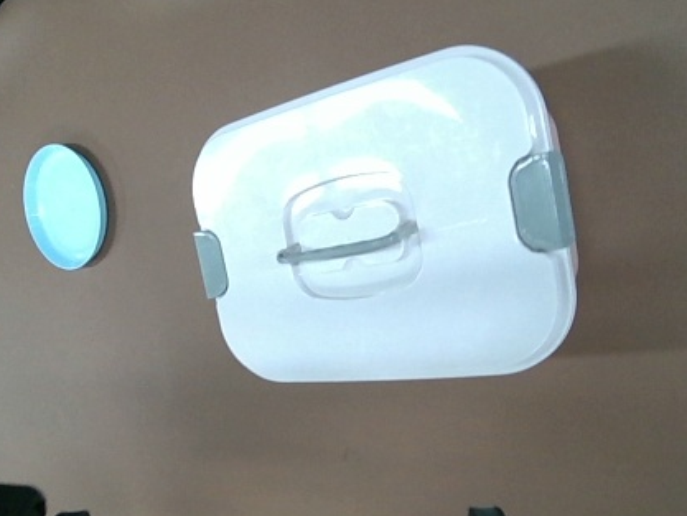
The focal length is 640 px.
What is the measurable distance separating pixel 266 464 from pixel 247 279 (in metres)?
0.342

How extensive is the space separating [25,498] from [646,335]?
511 mm

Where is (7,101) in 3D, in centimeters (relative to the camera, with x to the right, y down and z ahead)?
(-52.3, -24.4, 98.3)

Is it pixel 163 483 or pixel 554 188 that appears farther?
pixel 163 483

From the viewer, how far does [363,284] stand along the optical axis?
52.2 cm

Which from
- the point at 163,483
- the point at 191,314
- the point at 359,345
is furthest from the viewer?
the point at 163,483

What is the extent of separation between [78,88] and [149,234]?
0.234 meters

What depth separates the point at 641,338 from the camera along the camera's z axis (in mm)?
557

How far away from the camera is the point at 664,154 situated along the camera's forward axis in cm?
52.8

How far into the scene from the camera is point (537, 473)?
0.624m

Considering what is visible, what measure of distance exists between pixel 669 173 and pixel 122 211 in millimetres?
675

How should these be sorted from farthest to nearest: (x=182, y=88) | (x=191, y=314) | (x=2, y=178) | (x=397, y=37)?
(x=2, y=178)
(x=191, y=314)
(x=182, y=88)
(x=397, y=37)

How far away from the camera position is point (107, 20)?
2.754 feet

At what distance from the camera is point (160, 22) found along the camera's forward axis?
791 mm

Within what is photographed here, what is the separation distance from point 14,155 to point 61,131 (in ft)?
0.437

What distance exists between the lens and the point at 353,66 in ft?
2.174

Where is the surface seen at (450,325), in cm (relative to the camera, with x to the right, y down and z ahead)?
(8.1, 5.1, 48.3)

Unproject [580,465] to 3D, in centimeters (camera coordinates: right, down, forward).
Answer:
(22.5, 19.7, 60.1)

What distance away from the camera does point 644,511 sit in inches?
22.66

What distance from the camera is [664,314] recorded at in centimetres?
54.5

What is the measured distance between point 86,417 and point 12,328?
0.728ft

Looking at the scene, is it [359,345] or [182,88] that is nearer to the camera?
[359,345]
